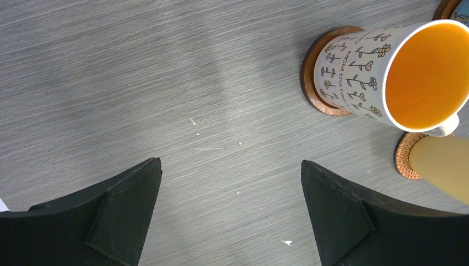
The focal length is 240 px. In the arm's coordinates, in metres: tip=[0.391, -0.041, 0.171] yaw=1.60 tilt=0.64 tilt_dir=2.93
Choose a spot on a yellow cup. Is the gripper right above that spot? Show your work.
Yellow cup: at (442, 163)
Where the gripper would land: (210, 117)
Error right in the image ≈ 0.288 m
Error up in the image ≈ -0.057 m
Image right, in the arm's axes = (cos(yaw), sin(yaw)) = (cos(1.60), sin(1.60)) = (-0.029, 1.000)
Image up, in the arm's axes = (-sin(yaw), cos(yaw)) = (-1.000, -0.029)
Move = error right × image right + error up × image up = 0.288 × (-0.029, 1.000) + (-0.057) × (-1.000, -0.029) = (0.049, 0.290) m
New position = tip + move = (0.391, -0.041) + (0.049, 0.290) = (0.440, 0.249) m
Length of the move = √(0.049² + 0.290²) = 0.294 m
Lined up (within 0.02 m)? 0.294 ≥ 0.02, so no
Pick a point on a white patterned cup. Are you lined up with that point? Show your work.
White patterned cup: at (359, 66)
Where the gripper would land: (210, 117)
Error right in the image ≈ 0.123 m
Error up in the image ≈ 0.060 m
Image right, in the arm's axes = (cos(yaw), sin(yaw)) = (cos(1.60), sin(1.60)) = (-0.029, 1.000)
Image up, in the arm's axes = (-sin(yaw), cos(yaw)) = (-1.000, -0.029)
Move = error right × image right + error up × image up = 0.123 × (-0.029, 1.000) + 0.060 × (-1.000, -0.029) = (-0.064, 0.121) m
New position = tip + move = (0.391, -0.041) + (-0.064, 0.121) = (0.327, 0.080) m
Length of the move = √((-0.064)² + 0.121²) = 0.137 m
Lined up (within 0.02 m)? 0.137 ≥ 0.02, so no
